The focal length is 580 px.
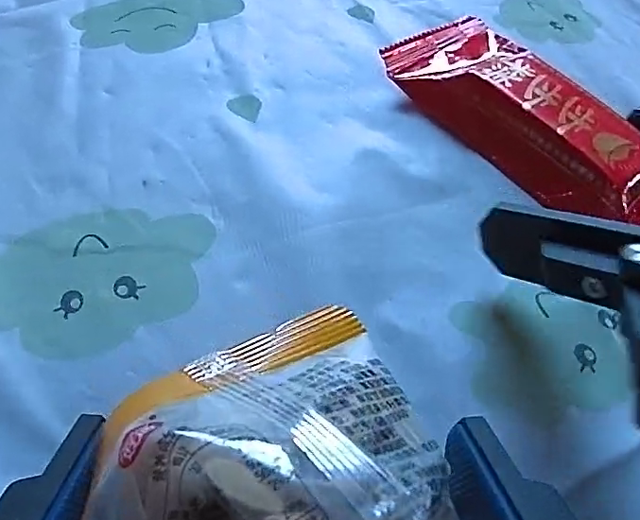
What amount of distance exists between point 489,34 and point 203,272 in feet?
0.448

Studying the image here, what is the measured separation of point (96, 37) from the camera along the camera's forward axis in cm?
20.4

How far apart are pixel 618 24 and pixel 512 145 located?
5.84 inches

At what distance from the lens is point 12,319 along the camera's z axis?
132 millimetres

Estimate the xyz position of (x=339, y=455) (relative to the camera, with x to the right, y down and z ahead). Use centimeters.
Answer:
(0.3, 3.1, 9.0)

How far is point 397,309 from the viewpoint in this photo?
14.6 cm

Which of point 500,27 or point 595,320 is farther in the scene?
point 500,27

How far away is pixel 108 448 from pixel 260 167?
100 mm

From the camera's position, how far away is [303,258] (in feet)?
0.502

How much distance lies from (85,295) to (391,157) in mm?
100

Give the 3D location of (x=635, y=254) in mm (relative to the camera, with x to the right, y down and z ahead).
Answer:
(62, -1, 101)

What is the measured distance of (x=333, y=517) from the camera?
81 mm

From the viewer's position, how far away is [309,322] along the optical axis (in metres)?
0.120

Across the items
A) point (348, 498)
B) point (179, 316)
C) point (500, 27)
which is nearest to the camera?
point (348, 498)

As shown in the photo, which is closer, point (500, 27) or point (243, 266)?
point (243, 266)

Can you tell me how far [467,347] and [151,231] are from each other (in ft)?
0.291

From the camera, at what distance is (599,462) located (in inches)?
4.87

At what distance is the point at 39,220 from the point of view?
0.495ft

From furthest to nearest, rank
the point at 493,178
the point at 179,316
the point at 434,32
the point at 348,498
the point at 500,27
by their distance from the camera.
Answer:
the point at 500,27
the point at 434,32
the point at 493,178
the point at 179,316
the point at 348,498

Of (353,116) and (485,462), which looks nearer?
(485,462)

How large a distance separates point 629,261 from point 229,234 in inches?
3.95

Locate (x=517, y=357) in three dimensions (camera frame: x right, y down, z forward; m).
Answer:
(0.050, 0.024, 0.139)

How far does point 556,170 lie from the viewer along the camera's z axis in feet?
0.545
